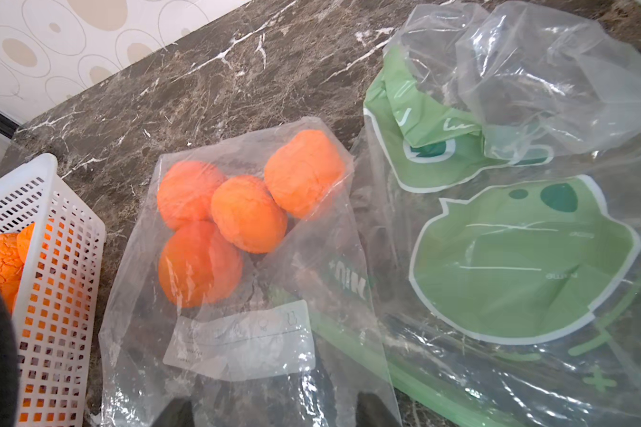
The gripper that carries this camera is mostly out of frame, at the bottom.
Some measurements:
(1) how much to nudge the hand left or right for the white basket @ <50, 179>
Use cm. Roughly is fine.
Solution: Maybe 25 centimetres left.
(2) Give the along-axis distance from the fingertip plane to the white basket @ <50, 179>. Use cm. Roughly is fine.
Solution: Something like 27 centimetres.
